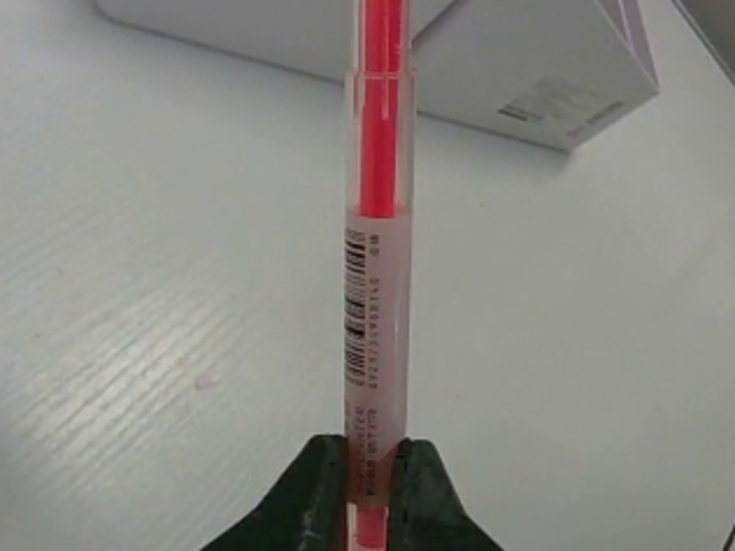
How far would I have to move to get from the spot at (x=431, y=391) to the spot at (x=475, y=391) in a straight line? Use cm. 2.7 cm
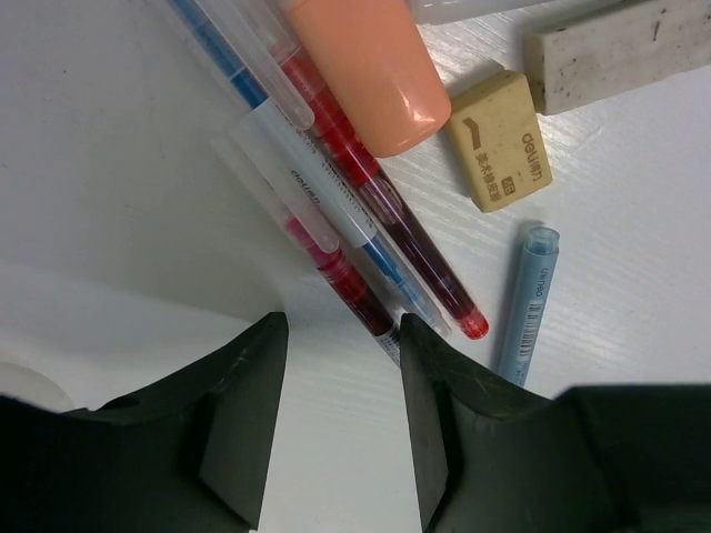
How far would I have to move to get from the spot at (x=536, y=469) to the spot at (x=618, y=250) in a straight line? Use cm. 13.4 cm
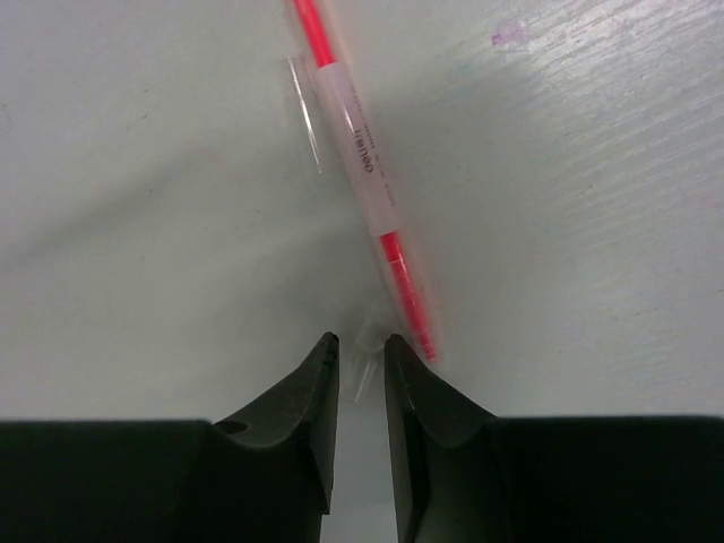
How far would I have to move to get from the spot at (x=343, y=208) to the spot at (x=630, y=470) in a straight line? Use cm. 11.5 cm
